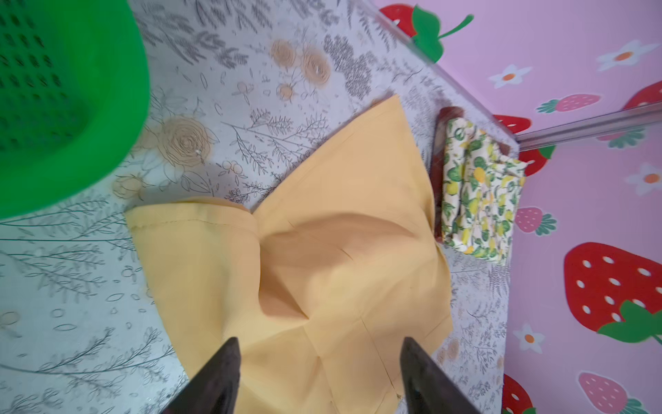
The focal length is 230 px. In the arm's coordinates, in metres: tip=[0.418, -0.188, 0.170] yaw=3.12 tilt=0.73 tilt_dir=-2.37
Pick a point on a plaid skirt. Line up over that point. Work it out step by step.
Plaid skirt: pixel (442, 144)
Spot straight below the gripper: (250, 292)
Gap right in the picture: about 0.325 m
Gap up in the picture: about 0.173 m
Picture right, in the arm's axes = (cos(yaw), sin(yaw)) = (cos(3.12), sin(3.12)) = (-1.000, 0.022)
Picture up, in the arm's axes = (-sin(yaw), cos(yaw)) = (-0.022, -1.000)
Move = gap right * picture right + gap up * picture up = 0.325 * (-1.000, 0.022) + 0.173 * (-0.022, -1.000) = (-0.329, -0.166) m
Goal = tip + move = (0.418, -0.188) + (-0.329, -0.166) = (0.089, -0.354) m
Length of the move = sqrt((-0.329)^2 + (-0.166)^2) = 0.369 m
Already lined up (within 0.02 m)? 0.369 >= 0.02, so no
